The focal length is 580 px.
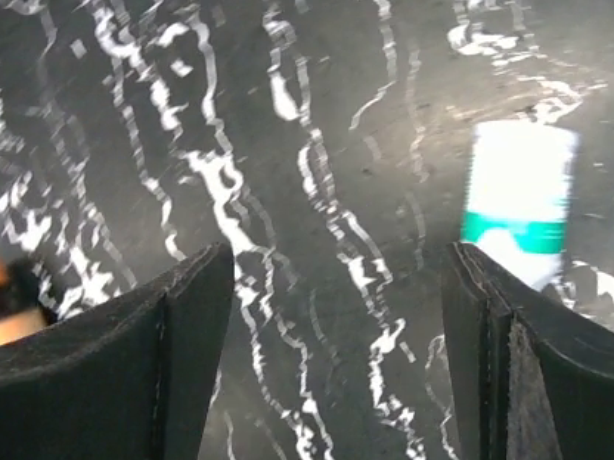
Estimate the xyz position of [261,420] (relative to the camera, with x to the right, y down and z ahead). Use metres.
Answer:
(-0.024, 0.105, 0.333)

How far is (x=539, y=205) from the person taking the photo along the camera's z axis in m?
0.23

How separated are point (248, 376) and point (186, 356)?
0.23m

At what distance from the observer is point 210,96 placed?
0.32 meters

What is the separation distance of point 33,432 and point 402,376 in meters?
0.26

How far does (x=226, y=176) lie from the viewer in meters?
0.33

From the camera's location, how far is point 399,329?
0.30 metres

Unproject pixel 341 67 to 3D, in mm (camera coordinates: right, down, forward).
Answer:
(18, -85, 298)

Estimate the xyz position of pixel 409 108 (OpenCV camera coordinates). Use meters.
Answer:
(0.052, -0.062, 0.288)

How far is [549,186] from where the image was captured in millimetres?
233

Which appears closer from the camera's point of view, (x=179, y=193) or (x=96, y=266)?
(x=179, y=193)

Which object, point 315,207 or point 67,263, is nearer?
point 315,207

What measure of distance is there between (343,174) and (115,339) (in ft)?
0.74

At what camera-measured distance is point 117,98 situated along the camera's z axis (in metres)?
0.34

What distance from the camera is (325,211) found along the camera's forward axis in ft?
1.01

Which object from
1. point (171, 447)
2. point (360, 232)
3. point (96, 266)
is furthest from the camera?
point (96, 266)

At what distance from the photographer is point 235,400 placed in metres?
0.34

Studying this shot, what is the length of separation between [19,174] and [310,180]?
18.7 centimetres

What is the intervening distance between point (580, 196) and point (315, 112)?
14.0 cm

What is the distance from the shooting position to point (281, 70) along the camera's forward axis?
0.31 metres

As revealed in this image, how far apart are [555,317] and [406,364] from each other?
0.726 feet

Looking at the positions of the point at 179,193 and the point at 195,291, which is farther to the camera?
the point at 179,193

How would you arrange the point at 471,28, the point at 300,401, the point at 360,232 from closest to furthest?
the point at 471,28
the point at 360,232
the point at 300,401
